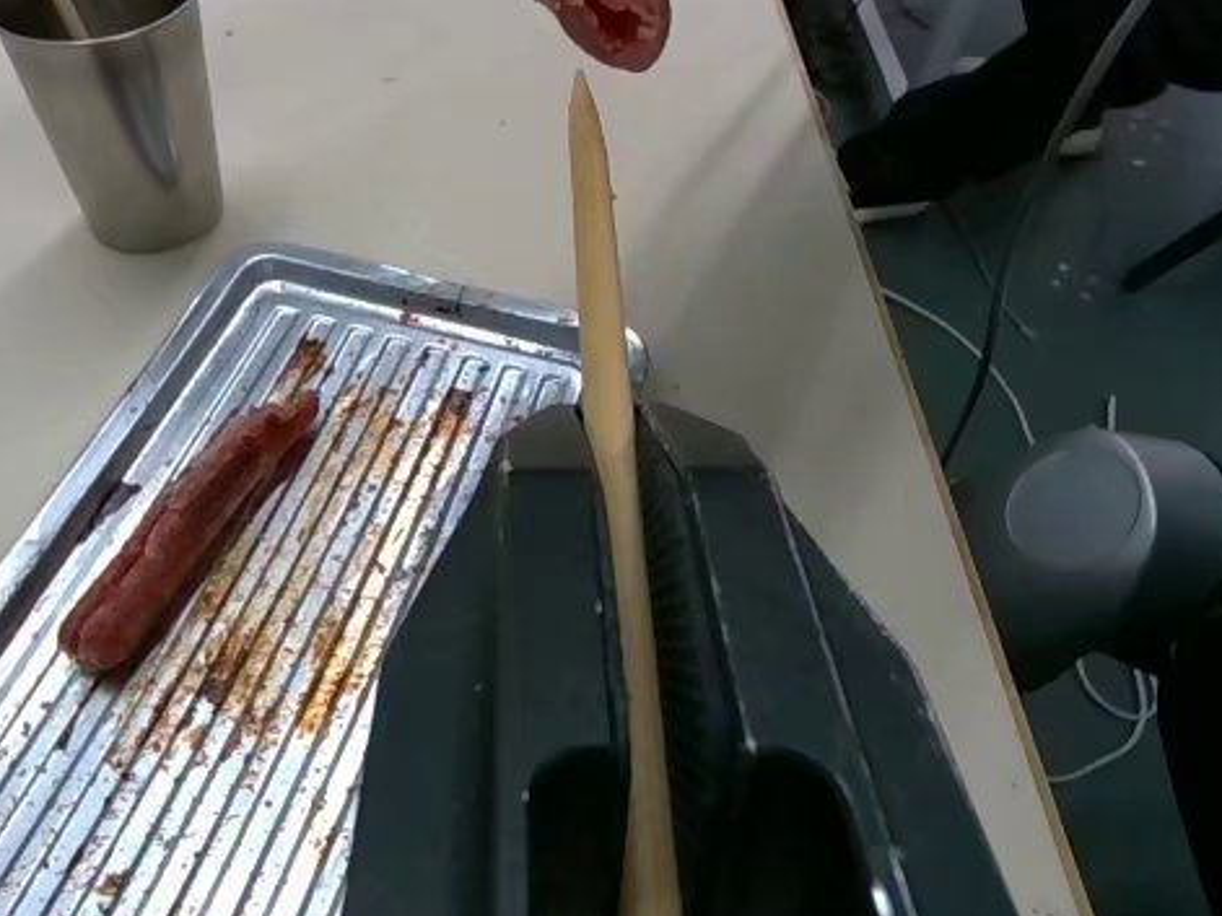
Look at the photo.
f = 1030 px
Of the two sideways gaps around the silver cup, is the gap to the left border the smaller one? yes
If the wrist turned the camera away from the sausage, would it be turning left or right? right
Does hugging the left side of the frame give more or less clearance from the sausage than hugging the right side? less
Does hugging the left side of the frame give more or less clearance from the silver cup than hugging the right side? less
